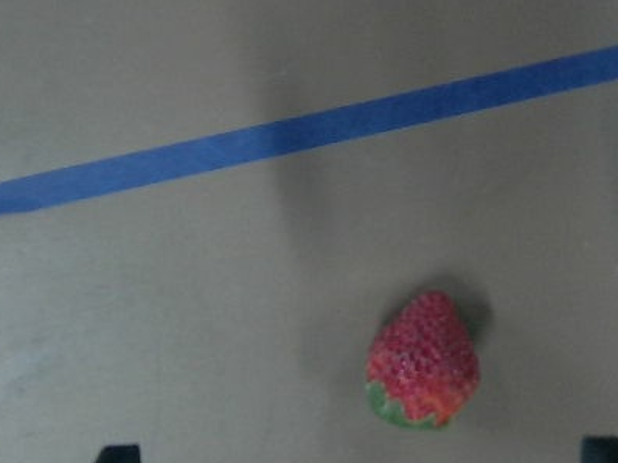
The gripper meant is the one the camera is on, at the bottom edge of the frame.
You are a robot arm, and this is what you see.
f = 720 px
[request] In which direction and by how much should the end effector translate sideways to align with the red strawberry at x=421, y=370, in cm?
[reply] right 2.0 cm
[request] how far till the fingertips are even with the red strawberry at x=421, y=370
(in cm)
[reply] around 3.7 cm
